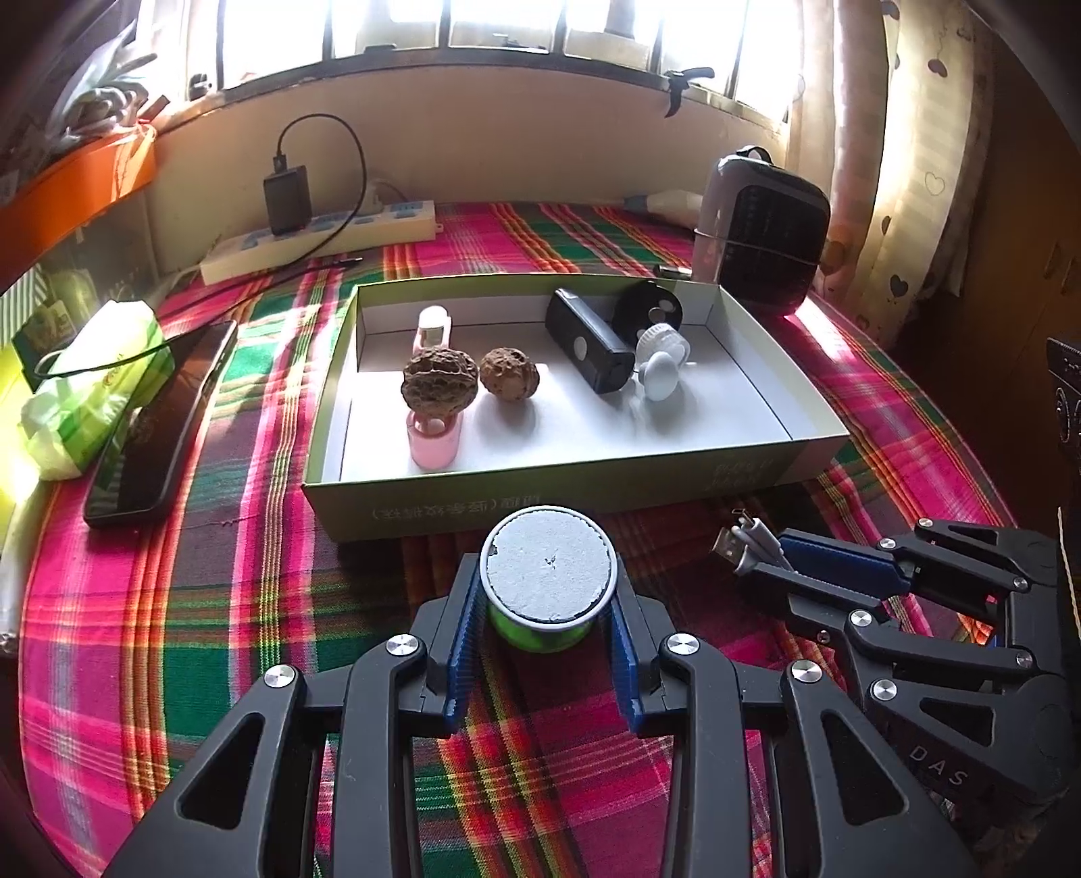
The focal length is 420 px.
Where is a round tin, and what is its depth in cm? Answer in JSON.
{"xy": [548, 564], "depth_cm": 9.9}
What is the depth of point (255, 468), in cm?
16.5
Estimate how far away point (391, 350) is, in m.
0.223
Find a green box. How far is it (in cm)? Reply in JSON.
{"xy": [575, 483], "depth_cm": 14.4}
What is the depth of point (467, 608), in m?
0.094
